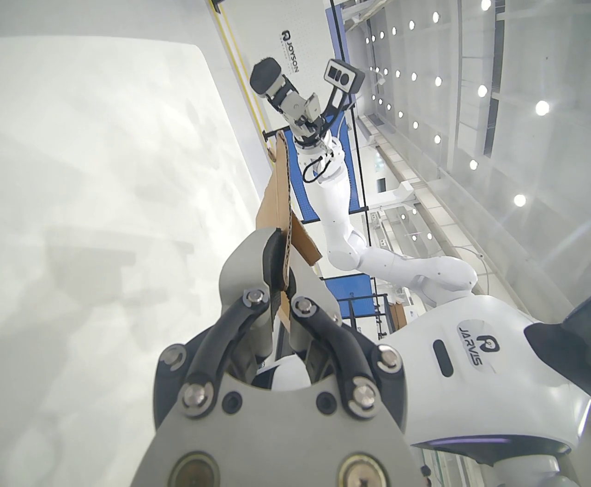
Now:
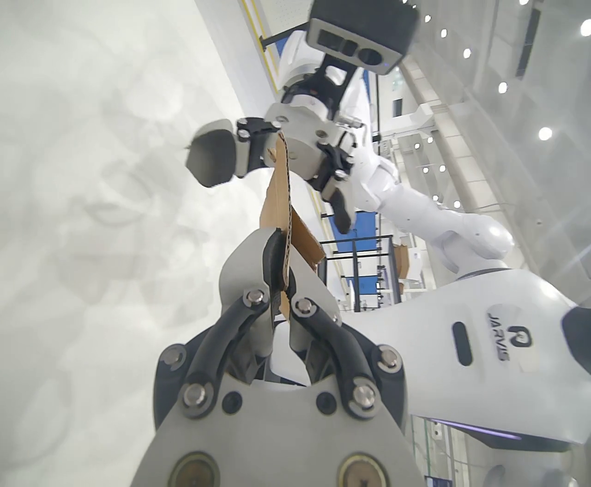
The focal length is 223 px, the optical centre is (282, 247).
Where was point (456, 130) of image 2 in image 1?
[436, 202]
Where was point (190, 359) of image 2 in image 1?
on the gripper
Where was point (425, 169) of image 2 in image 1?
[414, 237]
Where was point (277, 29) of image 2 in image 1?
[276, 126]
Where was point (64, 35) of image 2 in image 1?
[154, 122]
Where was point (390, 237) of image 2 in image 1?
[385, 295]
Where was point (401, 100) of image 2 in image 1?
[384, 179]
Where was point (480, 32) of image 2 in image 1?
[447, 122]
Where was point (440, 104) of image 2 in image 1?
[419, 181]
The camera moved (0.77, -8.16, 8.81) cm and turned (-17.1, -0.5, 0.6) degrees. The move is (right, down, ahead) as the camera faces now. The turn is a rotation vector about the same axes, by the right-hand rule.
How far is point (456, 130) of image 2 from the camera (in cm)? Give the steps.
In image 1: (436, 202)
Lens distortion: too large to triangulate
Estimated depth ≈ 462.0 cm
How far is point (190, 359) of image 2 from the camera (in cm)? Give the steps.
In image 1: it moves with the camera, so can't triangulate
Estimated depth ≈ 7.2 cm
